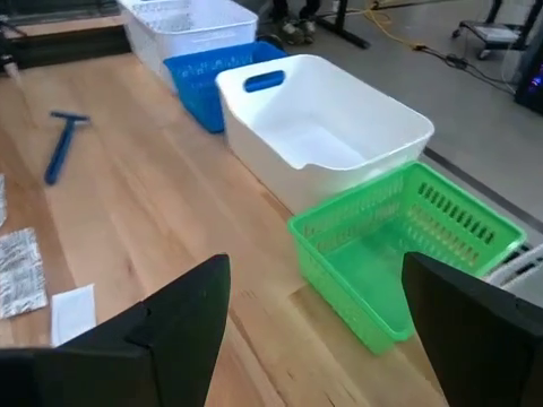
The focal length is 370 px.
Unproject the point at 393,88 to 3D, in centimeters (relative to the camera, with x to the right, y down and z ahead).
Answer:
(84.2, -79.2, 249.2)

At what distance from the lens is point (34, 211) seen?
34.5 centimetres

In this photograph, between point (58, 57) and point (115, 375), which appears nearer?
point (115, 375)

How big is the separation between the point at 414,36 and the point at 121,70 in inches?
131.74

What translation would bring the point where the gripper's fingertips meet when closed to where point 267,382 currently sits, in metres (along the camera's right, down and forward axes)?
(-0.018, 0.101, 0.134)

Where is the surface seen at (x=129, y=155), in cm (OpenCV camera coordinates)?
(-15.7, -5.3, 41.5)

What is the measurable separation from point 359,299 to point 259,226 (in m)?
0.141

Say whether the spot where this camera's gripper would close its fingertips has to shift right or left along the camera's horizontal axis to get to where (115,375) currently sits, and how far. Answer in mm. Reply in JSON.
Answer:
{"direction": "left", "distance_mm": 36}

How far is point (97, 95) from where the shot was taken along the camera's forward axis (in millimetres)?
507

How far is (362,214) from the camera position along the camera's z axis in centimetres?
31.9

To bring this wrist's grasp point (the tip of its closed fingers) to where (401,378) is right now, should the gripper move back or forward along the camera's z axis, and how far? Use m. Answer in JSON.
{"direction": "forward", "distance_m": 0.139}

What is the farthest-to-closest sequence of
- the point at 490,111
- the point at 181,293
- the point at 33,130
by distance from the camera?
the point at 490,111 > the point at 33,130 > the point at 181,293

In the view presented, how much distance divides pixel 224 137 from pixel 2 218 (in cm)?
23.5

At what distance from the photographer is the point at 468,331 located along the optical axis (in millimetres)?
73

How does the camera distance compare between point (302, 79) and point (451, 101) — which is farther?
point (451, 101)

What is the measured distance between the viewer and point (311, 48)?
9.619ft

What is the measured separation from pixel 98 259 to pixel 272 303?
0.489ft

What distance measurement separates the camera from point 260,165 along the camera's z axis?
0.372 m

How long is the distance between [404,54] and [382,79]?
1.840 feet

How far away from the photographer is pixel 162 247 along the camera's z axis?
322 millimetres

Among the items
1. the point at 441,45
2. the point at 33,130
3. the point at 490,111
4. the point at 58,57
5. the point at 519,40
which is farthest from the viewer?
the point at 441,45

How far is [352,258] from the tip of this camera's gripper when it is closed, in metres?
0.221

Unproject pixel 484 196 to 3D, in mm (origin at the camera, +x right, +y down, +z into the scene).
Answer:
(1025, -35, 1708)

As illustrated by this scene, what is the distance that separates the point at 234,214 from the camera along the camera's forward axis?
1.168ft

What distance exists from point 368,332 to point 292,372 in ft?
0.191

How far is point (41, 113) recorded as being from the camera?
466 millimetres
